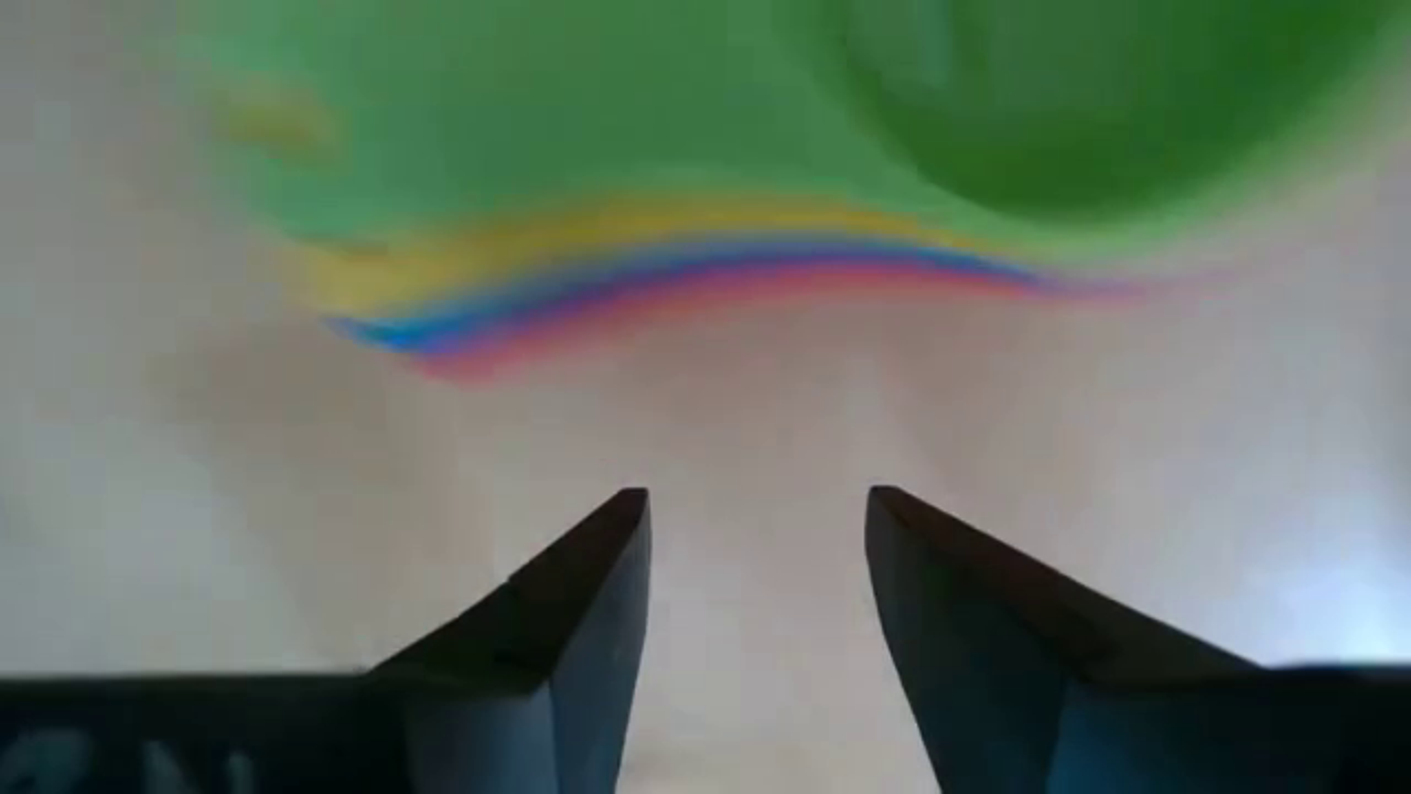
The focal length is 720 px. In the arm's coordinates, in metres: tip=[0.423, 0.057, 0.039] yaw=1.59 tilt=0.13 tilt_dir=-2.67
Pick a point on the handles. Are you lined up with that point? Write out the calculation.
Handles: pixel (664, 274)
Spot straight below the gripper: (770, 456)
Offset right in the image: about -0.020 m
Offset up in the image: about 0.034 m
Image right, in the arm's axes = (cos(yaw), sin(yaw)) = (cos(1.59), sin(1.59)) = (-0.019, 1.000)
Image up, in the arm's axes = (-sin(yaw), cos(yaw)) = (-1.000, -0.019)
Move = offset right * image right + offset up * image up = -0.020 * (-0.019, 1.000) + 0.034 * (-1.000, -0.019) = (-0.034, -0.021) m
Target = tip + move = (0.423, 0.057) + (-0.034, -0.021) = (0.389, 0.036) m
Distance to move = sqrt((-0.034)^2 + (-0.021)^2) = 0.040 m
Lined up (within 0.02 m)? 0.040 >= 0.02, so no
